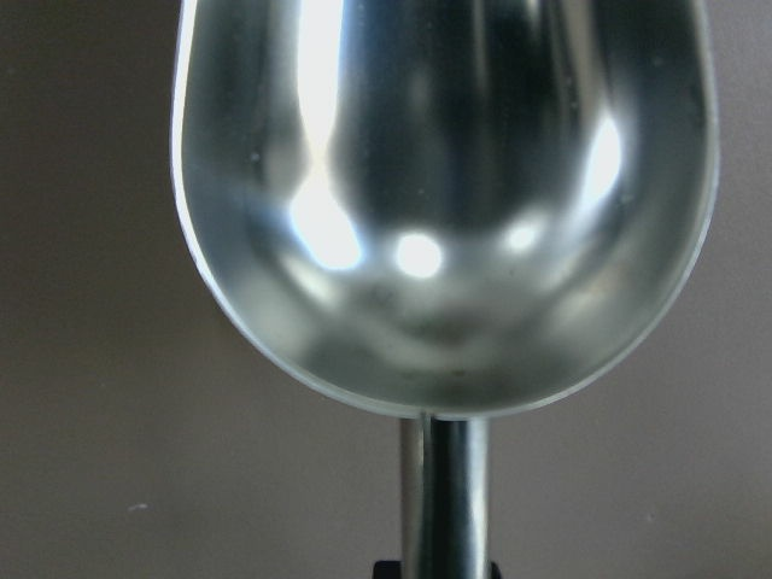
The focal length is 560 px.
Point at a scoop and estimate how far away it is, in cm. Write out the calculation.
Pixel: (446, 202)
Edge pixels: (210, 289), (679, 289)
Span in the image = 679 − 210 = 469 px
Actual span ≈ 11.7 cm
Distance from the camera = focal length × actual span / span in the image = 560 × 11.7 / 469 = 14.0 cm
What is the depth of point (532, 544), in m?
0.218
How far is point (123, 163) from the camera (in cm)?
14.9
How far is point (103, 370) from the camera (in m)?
0.171
